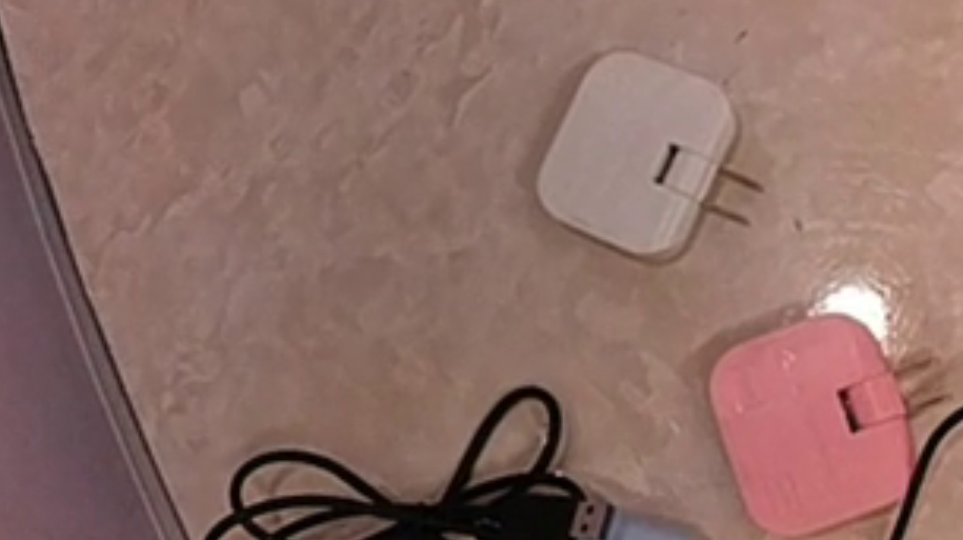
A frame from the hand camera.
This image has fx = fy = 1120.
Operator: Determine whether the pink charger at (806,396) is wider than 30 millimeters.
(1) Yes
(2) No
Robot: 1
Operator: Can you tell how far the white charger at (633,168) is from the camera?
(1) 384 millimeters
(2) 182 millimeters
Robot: 1
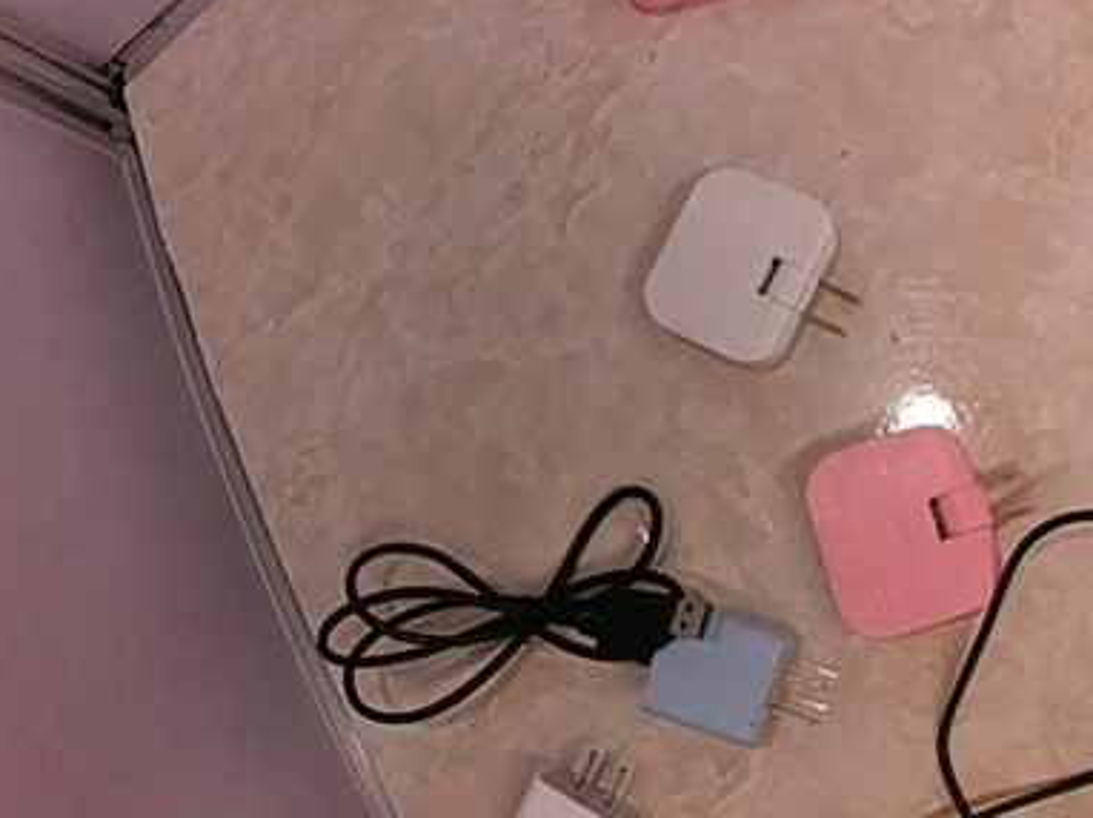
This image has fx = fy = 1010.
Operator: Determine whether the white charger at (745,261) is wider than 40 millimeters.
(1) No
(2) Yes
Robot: 2
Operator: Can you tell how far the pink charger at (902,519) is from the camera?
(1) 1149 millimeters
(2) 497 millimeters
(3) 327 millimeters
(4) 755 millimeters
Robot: 3
